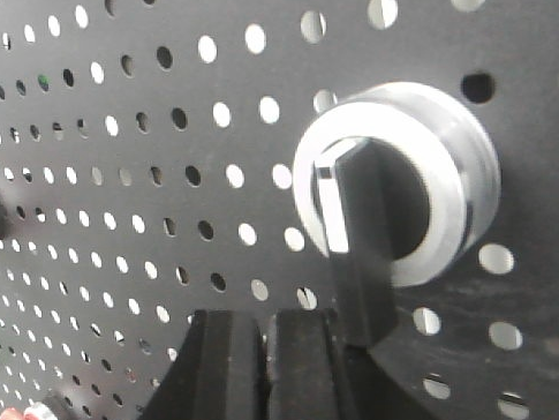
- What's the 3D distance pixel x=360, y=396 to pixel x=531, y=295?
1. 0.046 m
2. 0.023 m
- 1.
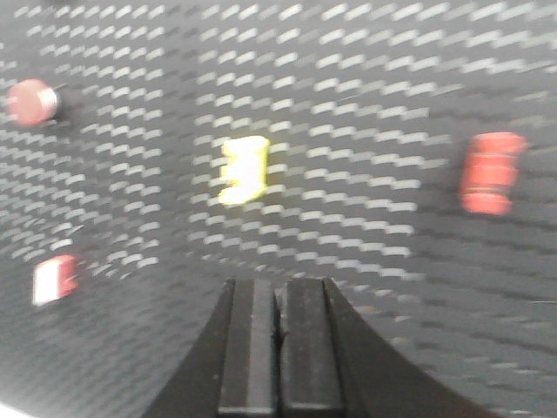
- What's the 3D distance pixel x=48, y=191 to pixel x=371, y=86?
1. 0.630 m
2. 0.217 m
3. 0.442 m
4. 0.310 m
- 4.
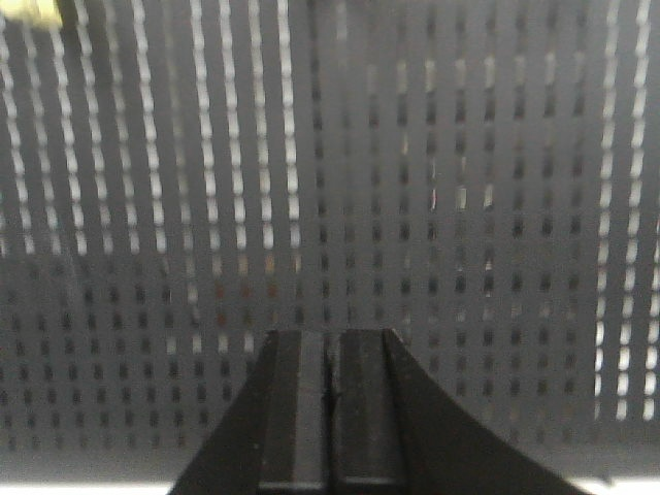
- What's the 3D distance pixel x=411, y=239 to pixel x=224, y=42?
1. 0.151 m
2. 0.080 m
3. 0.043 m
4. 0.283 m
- 1.
